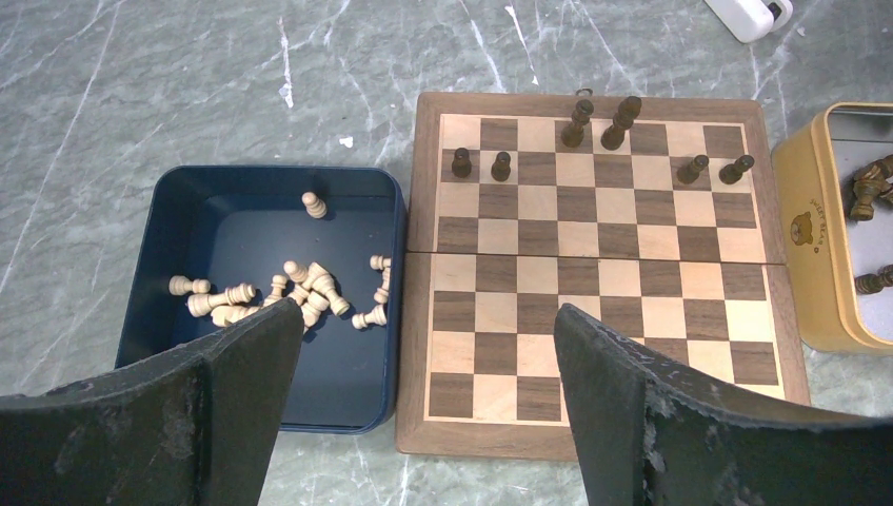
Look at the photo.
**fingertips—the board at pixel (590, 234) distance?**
About 23 cm

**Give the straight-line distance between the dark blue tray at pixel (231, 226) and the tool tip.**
About 30 cm

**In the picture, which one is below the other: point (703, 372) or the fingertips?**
Point (703, 372)

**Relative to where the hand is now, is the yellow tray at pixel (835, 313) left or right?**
Right

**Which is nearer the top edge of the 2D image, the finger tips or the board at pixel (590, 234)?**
The board at pixel (590, 234)

